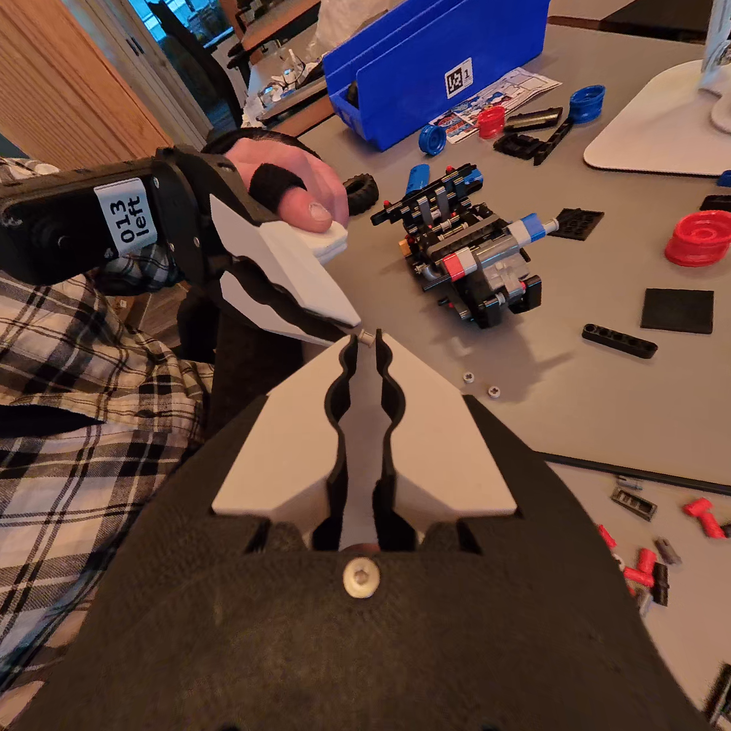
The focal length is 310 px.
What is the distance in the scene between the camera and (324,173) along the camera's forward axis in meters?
0.209

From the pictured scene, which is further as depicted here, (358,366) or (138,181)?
(358,366)

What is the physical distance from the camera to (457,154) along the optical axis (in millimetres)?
393

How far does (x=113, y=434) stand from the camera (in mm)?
223

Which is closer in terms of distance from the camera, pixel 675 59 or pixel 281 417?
pixel 281 417

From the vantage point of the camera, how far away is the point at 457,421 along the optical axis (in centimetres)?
8.6

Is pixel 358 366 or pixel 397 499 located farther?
pixel 358 366

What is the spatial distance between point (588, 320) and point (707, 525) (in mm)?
129

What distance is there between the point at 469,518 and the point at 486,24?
1.947 feet

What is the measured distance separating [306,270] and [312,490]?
107mm

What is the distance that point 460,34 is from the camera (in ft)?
1.300

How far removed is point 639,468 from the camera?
162mm

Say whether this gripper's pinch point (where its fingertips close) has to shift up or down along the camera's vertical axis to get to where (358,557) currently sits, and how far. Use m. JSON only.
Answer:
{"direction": "down", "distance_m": 0.047}

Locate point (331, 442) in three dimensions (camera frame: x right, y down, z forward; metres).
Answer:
(-0.009, 0.020, 0.078)

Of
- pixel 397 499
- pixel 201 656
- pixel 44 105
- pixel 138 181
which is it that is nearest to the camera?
pixel 201 656

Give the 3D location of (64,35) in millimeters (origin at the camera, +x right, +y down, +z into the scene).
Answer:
(-480, -526, 489)

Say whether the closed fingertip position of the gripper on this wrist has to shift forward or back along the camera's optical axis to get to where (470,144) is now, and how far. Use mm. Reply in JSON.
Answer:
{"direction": "forward", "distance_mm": 241}

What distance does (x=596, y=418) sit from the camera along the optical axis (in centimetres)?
18.2

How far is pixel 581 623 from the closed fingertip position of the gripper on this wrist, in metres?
0.124

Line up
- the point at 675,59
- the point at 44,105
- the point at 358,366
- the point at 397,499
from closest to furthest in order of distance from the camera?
the point at 397,499
the point at 358,366
the point at 675,59
the point at 44,105

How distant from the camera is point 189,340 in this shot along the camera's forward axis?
1.934ft

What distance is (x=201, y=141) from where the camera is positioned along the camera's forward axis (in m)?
4.492

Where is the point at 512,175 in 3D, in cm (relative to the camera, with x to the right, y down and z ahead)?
(15.8, -20.4, 32.9)

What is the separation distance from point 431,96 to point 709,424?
509mm

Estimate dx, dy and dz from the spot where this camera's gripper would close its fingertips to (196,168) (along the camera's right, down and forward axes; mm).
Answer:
(-87, -86, 5)

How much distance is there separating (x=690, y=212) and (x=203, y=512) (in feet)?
1.151

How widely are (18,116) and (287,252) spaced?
2.409 feet
